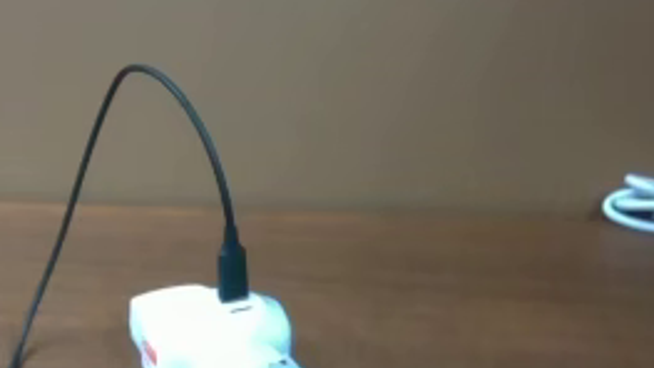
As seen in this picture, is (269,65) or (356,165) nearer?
(269,65)

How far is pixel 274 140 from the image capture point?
25.35 inches

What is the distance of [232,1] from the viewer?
599mm

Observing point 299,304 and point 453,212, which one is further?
point 453,212

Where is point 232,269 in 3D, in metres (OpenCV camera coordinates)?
(-0.049, 0.044, 0.408)

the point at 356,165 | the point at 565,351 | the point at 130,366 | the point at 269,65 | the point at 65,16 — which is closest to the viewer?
the point at 130,366

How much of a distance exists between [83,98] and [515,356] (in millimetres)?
361

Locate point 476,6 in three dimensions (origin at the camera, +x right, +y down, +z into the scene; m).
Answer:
(0.106, -0.130, 0.628)

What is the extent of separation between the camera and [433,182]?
67.8cm

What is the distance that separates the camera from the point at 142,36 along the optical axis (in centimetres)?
59.7

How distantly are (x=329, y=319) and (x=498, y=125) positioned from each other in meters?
0.249

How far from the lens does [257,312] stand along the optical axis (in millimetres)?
395

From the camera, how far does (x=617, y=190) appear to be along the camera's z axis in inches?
27.69

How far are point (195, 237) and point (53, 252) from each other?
10.4cm

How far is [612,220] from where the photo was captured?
0.688 metres

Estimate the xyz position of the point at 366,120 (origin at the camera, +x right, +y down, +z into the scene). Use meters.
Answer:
(0.028, -0.049, 0.649)

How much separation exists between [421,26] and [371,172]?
0.120m

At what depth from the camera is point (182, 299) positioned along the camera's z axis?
42.5cm

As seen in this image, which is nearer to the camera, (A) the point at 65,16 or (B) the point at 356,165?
(A) the point at 65,16

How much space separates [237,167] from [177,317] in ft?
0.851

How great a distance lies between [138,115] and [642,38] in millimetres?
386

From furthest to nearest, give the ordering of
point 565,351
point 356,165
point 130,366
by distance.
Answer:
point 356,165 > point 565,351 > point 130,366

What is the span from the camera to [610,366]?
0.482 metres
